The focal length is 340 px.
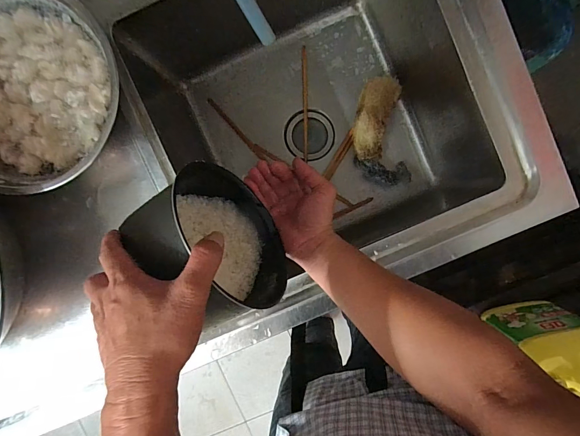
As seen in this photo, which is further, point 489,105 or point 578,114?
point 578,114

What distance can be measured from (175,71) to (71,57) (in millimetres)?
302

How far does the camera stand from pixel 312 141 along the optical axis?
0.80m

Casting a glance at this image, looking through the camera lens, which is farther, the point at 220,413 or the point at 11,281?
the point at 220,413

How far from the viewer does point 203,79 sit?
2.567 ft

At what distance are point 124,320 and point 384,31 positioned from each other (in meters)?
0.75

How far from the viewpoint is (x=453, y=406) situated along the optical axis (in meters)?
0.30

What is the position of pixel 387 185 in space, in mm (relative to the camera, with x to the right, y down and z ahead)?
(222, -73, 765)

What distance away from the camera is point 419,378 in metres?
0.32

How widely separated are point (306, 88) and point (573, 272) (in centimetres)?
103.8

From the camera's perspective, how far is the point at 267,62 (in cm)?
78.8

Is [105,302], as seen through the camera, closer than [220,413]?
Yes

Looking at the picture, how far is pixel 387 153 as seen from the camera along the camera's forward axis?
803 millimetres

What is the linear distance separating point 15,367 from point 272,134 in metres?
0.71

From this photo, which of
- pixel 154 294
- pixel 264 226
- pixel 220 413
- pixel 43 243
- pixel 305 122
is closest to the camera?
pixel 154 294

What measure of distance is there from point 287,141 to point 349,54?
24.6 cm

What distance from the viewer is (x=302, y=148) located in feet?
2.63

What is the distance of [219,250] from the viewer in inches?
11.45

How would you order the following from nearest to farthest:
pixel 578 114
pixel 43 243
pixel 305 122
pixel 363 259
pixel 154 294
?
1. pixel 154 294
2. pixel 363 259
3. pixel 43 243
4. pixel 305 122
5. pixel 578 114

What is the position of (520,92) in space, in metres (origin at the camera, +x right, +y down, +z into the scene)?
(0.340, -0.186, 0.488)

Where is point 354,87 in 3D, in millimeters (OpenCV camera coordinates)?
(152, -305, 786)

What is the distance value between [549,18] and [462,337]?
0.89 m

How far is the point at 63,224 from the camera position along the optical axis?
0.59 m
